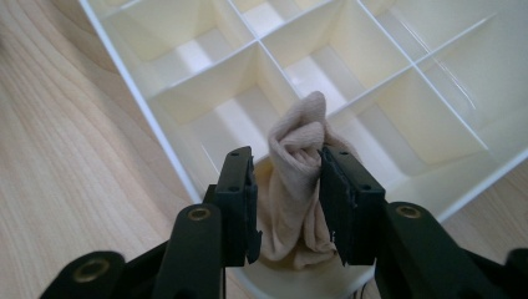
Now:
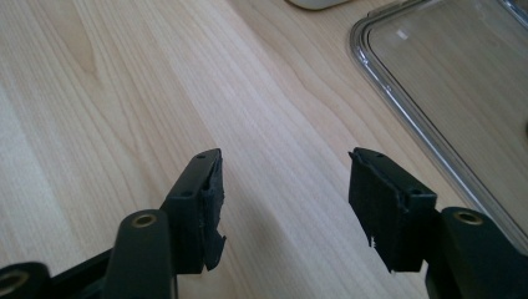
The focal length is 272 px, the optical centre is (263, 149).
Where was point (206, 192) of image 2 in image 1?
on the gripper
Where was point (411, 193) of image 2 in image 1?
on the gripper
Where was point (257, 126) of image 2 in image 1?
out of view
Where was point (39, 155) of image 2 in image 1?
out of view
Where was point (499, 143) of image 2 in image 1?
out of view
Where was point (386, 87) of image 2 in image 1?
out of view
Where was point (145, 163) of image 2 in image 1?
out of view
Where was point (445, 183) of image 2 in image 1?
out of view
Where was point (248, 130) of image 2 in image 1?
out of view
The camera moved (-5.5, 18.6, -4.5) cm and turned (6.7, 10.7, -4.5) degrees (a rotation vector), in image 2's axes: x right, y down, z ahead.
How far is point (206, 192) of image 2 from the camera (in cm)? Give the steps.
Same point in image 1: it moves with the camera, so can't triangulate
Estimated depth ≈ 7.5 cm
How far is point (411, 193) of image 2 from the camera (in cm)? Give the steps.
Same point in image 1: it moves with the camera, so can't triangulate
Estimated depth ≈ 6.8 cm
